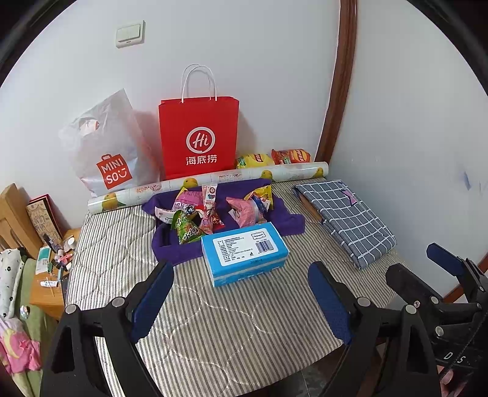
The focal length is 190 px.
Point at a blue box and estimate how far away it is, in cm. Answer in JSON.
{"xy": [244, 249], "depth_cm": 34.8}
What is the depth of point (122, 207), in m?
0.476
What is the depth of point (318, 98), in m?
0.643
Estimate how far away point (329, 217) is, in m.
0.471
